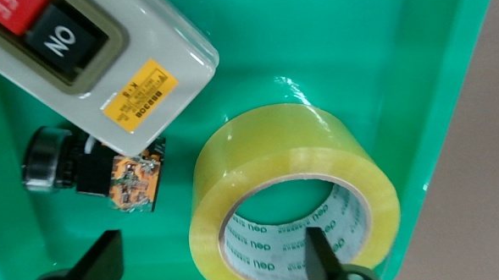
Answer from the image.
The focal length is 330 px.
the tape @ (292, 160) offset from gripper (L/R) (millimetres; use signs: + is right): +37
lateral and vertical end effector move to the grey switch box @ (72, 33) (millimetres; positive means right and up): -45, +94
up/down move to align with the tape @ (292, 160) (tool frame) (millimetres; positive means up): +41
